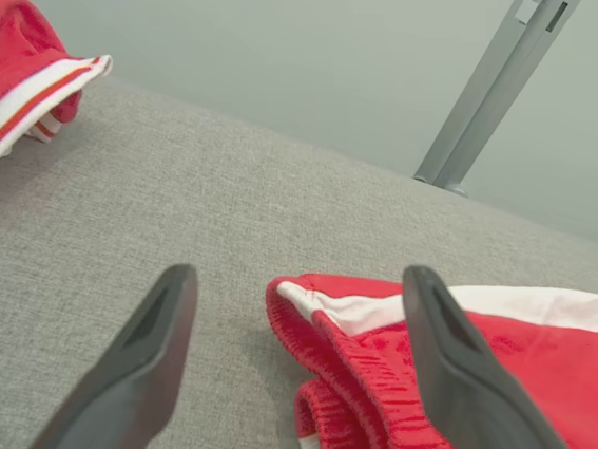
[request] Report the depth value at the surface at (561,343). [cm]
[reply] 26.7 cm
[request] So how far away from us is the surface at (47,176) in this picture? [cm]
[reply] 23.7 cm
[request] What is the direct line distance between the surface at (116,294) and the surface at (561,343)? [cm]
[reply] 22.2 cm
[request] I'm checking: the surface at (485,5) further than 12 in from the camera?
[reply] yes
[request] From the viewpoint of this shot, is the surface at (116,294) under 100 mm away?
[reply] no
